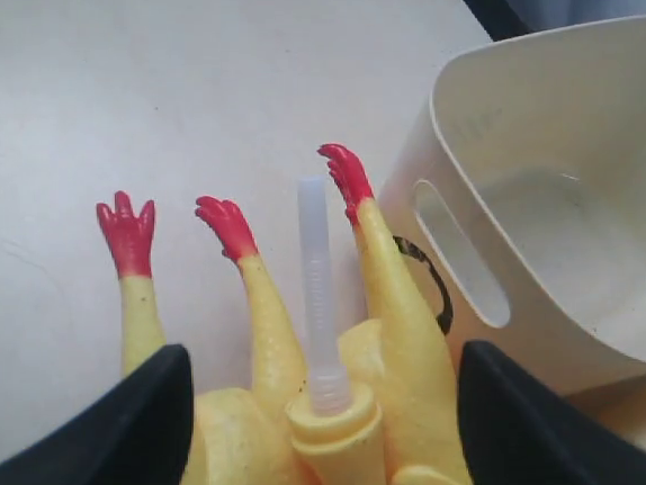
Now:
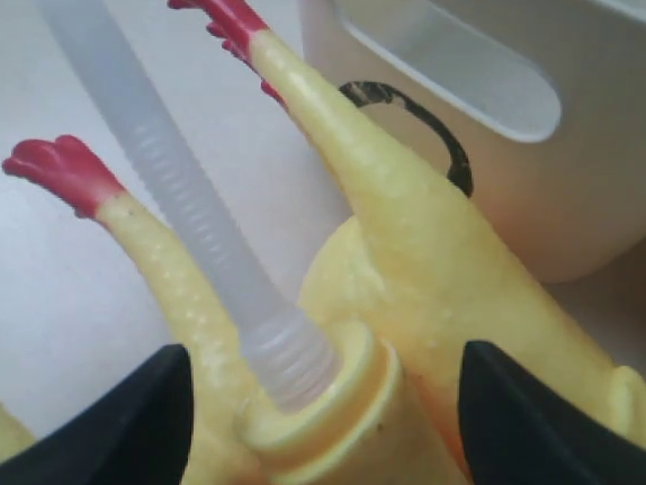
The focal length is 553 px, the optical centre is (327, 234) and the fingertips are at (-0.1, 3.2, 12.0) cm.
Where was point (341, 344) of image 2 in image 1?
[355, 393]
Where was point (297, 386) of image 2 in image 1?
[328, 404]
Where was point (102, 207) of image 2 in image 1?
[244, 258]
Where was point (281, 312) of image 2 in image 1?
[335, 364]
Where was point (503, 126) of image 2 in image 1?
[478, 309]
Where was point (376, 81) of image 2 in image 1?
[418, 248]
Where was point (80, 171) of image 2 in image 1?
[237, 230]
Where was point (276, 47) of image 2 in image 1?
[374, 212]
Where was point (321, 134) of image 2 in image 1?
[382, 271]
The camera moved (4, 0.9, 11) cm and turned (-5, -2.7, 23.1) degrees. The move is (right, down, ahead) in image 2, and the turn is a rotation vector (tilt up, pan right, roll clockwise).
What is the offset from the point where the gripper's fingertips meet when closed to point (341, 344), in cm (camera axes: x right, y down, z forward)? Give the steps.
Match in image 1: (355, 393)
Lens distortion: small
Without the rotation = (355, 393) rotated by (5, 2.7, -23.1) degrees = (430, 316)
Parallax in x = 430 - 341 = 89 px
Pixels from centre = 430 - 327 = 103 px
Depth = (focal length * move right - pixels from centre * move ahead) / parallax = (553 * 4 - 103 * 11) / 89 = (2212 - 1133) / 89 = 1079 / 89 = 12.1 cm
Right of the camera = (x - centre x) * depth / focal length = (341 - 327) * 12.1 / 553 = 0.3 cm
Down from the camera = (y - centre y) * depth / focal length = (344 - 234) * 12.1 / 553 = 2.4 cm
From the fingertips = (right, down, depth) - fingertips = (0.3, 2.4, 12.1) - (-0.1, 3.2, 12.0) = (0.4, -0.8, 0.1) cm
Would the fingertips close on that exact spot? yes
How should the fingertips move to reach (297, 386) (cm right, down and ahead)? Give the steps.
Match in image 1: (328, 404)
Lens distortion: small
Without the rotation = (328, 404) rotated by (5, 2.7, -23.1) degrees = (409, 335)
Parallax in x = 409 - 297 = 112 px
Pixels from centre = 409 - 327 = 82 px
Depth = (focal length * move right - pixels from centre * move ahead) / parallax = (553 * 4 - 82 * 11) / 112 = (2212 - 902) / 112 = 1310 / 112 = 11.7 cm
Right of the camera = (x - centre x) * depth / focal length = (297 - 327) * 11.7 / 553 = -0.6 cm
Down from the camera = (y - centre y) * depth / focal length = (386 - 234) * 11.7 / 553 = 3.2 cm
From the fingertips = (right, down, depth) - fingertips = (-0.6, 3.2, 11.7) - (-0.1, 3.2, 12.0) = (-0.5, 0.0, -0.3) cm
Would the fingertips close on that exact spot? yes
